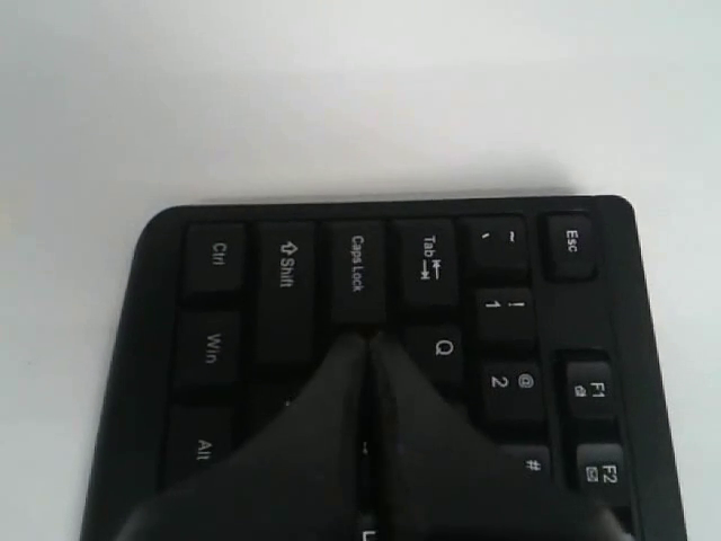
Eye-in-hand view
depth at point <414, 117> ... 18 centimetres
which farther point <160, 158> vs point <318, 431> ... Point <160, 158>
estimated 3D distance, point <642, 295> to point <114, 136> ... 16 centimetres
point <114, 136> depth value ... 18 centimetres
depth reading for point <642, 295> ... 14 centimetres
